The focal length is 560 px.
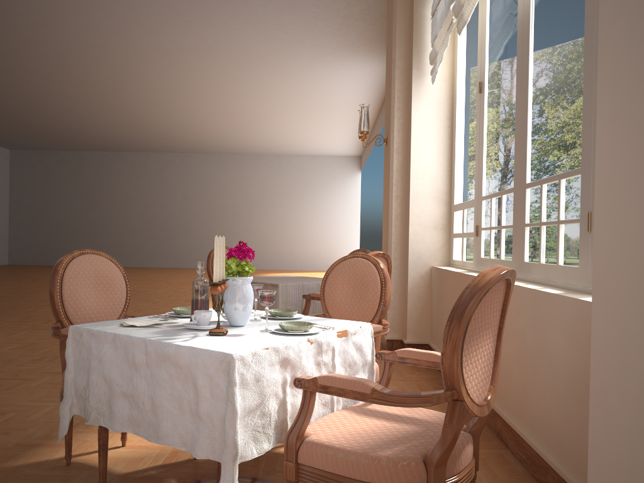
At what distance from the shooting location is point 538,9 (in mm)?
2853

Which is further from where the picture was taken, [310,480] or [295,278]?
[295,278]

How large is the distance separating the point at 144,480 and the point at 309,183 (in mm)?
17361

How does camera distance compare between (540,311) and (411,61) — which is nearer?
(540,311)

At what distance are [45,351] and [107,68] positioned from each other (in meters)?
6.68

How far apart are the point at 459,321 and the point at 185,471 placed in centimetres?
155

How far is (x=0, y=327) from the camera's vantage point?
19.7 feet

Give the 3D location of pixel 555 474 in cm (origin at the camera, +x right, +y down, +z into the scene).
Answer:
(90, 87, 214)

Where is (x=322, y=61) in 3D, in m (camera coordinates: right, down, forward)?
(0.01, -3.11, 9.32)

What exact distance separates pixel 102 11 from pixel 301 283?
5.47 m

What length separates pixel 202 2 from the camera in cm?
707

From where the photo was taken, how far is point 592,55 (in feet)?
7.31

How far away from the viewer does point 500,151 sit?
343cm

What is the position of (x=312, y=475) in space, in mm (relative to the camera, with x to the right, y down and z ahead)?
(-25, 625, 1536)

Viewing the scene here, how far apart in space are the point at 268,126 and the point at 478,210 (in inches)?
449

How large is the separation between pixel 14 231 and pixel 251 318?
66.1 ft

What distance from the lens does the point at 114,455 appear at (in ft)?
8.27

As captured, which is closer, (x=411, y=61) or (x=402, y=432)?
(x=402, y=432)

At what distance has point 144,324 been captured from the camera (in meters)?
1.93

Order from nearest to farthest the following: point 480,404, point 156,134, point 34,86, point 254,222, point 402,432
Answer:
point 480,404 < point 402,432 < point 34,86 < point 156,134 < point 254,222

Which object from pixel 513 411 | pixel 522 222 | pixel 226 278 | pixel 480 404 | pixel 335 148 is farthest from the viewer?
pixel 335 148

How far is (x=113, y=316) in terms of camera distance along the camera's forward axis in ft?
8.53

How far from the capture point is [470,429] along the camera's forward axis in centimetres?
167
